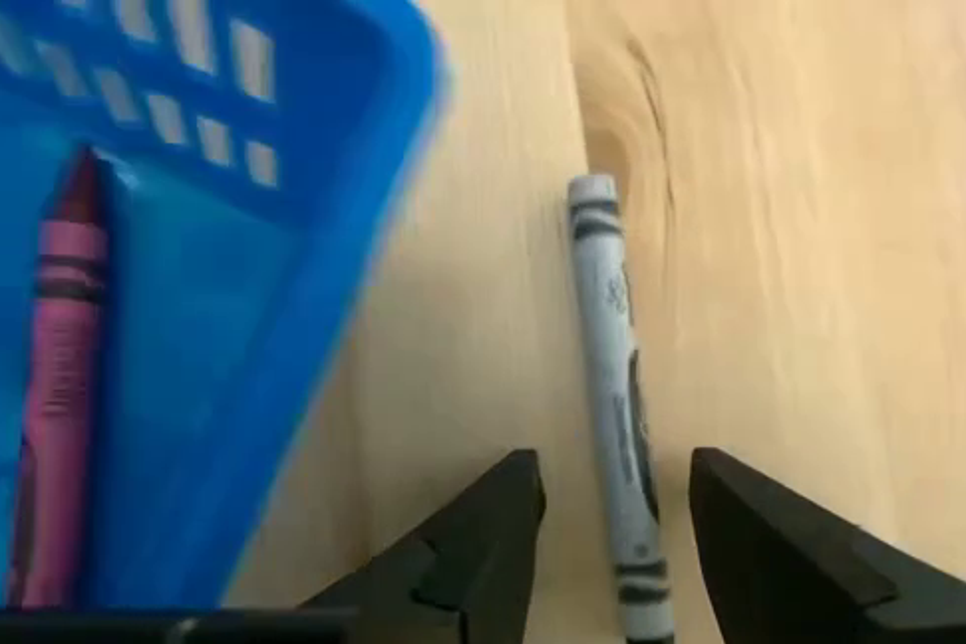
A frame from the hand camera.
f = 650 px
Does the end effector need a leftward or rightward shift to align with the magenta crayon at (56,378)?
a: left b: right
a
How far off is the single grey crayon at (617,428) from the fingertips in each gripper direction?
0.00 meters to the left, then 0.01 meters up, then 0.01 meters back
